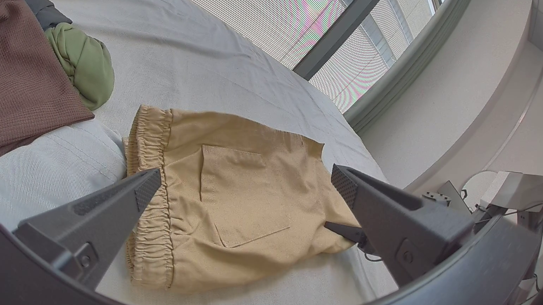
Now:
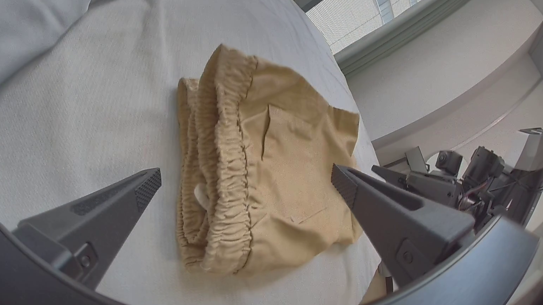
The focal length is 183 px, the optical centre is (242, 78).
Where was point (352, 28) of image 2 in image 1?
[358, 81]
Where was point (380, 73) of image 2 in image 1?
[396, 118]
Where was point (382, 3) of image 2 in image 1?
[383, 51]
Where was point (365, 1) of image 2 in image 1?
[367, 52]
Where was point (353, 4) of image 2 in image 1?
[355, 58]
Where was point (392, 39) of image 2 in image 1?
[399, 81]
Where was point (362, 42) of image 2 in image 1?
[371, 92]
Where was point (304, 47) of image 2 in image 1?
[316, 127]
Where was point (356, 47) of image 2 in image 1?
[367, 98]
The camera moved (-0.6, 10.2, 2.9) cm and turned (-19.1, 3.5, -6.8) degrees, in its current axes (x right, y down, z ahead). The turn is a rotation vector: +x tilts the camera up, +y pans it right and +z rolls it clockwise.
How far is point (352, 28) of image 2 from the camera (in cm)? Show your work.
Same point in image 1: (358, 81)
Lens distortion: too large to triangulate
Depth: about 151.2 cm
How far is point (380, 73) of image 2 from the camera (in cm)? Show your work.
Same point in image 1: (396, 118)
Lens distortion: too large to triangulate
Depth: about 165.4 cm
